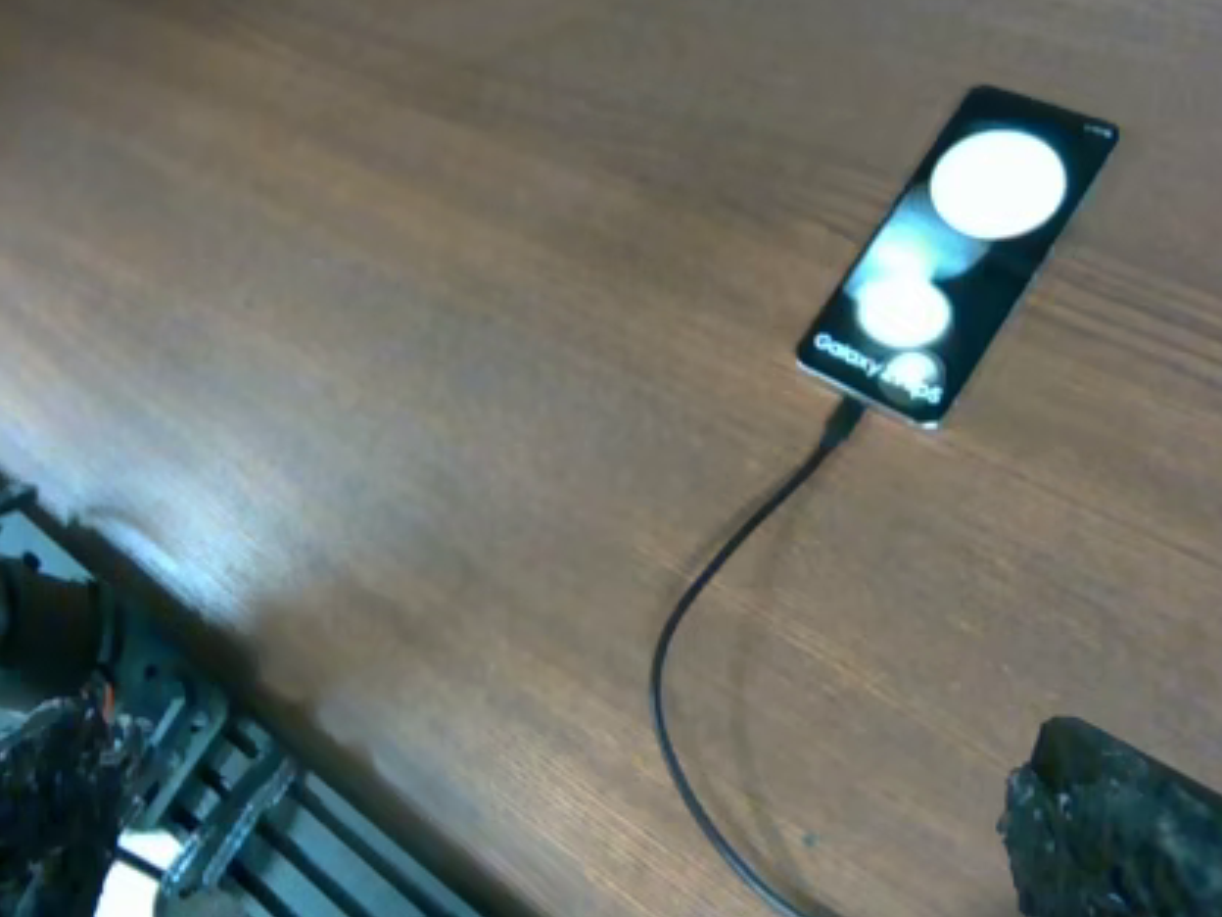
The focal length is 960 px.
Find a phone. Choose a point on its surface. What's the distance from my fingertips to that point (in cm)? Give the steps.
Where the fingertips would meet: pixel (574, 759), depth ≈ 9.5 cm
Phone: pixel (932, 283), depth ≈ 42.1 cm
Ahead = object depth − fingertip depth = 42.1 − 9.5 = 32.6 cm
Right of the fingertips ≈ 15.8 cm
Down from the fingertips ≈ -9.0 cm
Total distance = √(ahead² + right² + down²) = √(32.6² + 15.8² + (-9.0)²) = 37.3 cm
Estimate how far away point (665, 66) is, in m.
0.53
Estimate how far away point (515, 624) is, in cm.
42.3
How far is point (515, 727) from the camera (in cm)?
40.4
